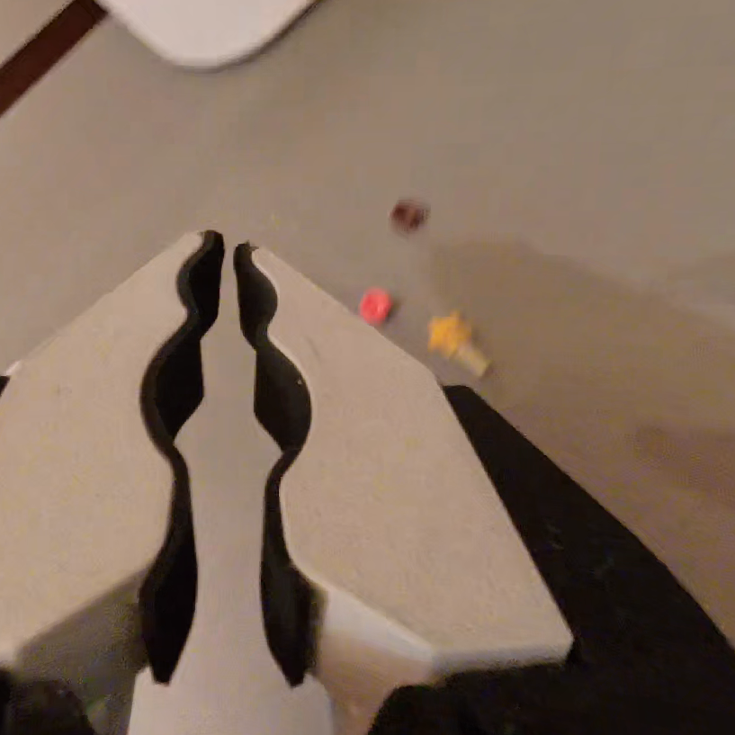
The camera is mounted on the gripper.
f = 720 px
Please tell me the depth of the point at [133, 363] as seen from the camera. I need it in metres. The point at [133, 363] sits 0.09 metres from the camera.
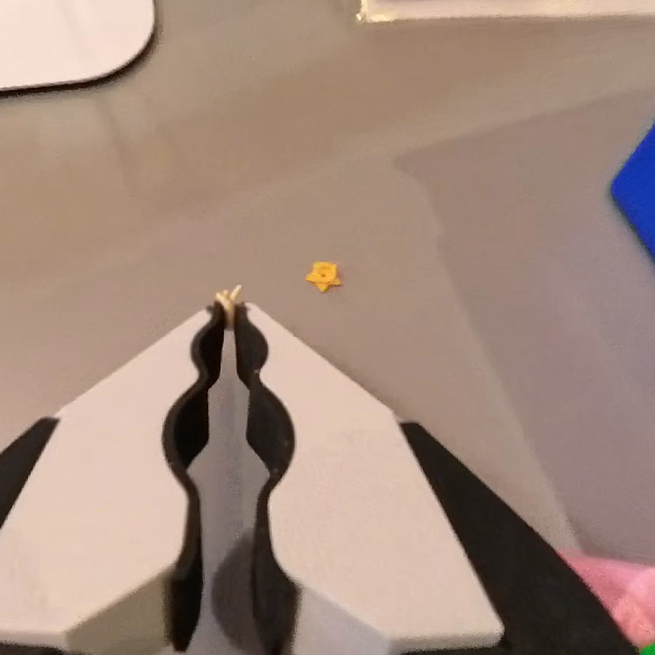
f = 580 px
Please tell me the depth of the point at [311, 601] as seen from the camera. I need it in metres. The point at [311, 601] sits 0.07 metres from the camera.
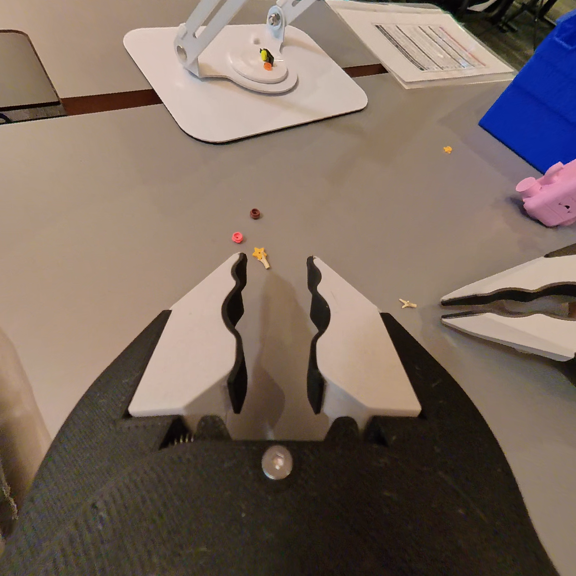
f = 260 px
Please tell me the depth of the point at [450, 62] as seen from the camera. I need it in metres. The point at [450, 62] sits 0.41 metres from the camera.
